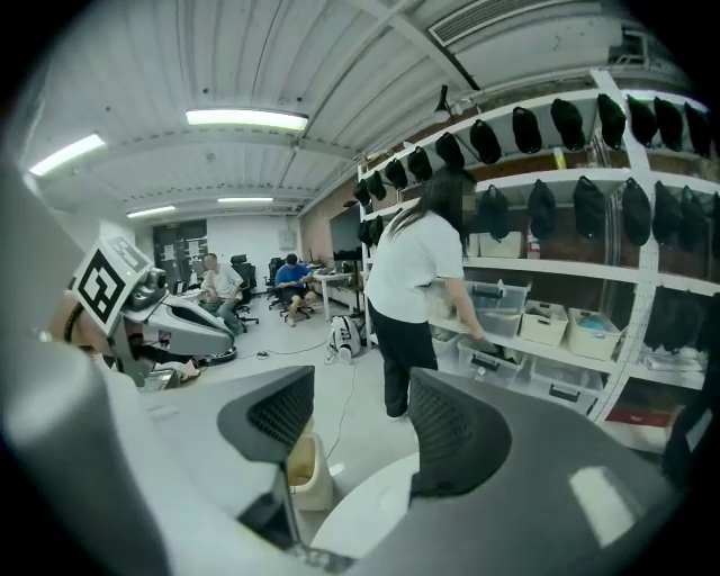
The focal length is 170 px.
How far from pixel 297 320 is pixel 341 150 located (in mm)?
2965

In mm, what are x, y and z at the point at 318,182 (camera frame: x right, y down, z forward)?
(-1047, -2472, 3621)

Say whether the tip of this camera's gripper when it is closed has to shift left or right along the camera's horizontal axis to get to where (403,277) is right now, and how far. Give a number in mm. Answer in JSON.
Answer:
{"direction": "right", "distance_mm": 180}

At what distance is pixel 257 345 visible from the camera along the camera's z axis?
1971 millimetres

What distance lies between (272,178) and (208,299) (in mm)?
2786

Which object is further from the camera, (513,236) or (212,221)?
(212,221)

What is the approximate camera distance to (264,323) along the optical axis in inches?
108.32

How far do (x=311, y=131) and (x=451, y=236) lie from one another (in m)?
2.55

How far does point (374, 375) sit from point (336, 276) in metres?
1.75

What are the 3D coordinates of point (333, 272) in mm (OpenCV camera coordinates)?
(-528, -238, 3031)

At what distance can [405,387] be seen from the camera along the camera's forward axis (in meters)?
0.91

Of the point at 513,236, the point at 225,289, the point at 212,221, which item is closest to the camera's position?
the point at 513,236

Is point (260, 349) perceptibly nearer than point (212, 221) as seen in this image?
Yes

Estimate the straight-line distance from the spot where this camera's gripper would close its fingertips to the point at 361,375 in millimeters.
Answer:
1538

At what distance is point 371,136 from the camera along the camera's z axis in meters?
2.04

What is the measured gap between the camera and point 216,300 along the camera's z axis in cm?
208.0

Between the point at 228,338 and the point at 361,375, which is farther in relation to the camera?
the point at 361,375

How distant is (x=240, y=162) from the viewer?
2.20 m

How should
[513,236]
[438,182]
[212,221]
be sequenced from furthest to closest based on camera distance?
1. [212,221]
2. [513,236]
3. [438,182]

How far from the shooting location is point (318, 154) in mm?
2167

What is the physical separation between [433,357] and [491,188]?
2.994 feet

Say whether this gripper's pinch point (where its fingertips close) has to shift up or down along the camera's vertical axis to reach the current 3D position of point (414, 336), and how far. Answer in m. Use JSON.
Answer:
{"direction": "down", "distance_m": 0.179}

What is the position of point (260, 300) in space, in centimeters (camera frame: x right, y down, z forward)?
(-294.0, 43.3, 442.5)

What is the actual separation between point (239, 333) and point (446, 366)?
2.82 m

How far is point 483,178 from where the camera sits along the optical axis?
113.7cm

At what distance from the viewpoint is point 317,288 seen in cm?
460.8

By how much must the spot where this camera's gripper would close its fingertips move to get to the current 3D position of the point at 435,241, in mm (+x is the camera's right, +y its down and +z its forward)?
(292, -227, 511)
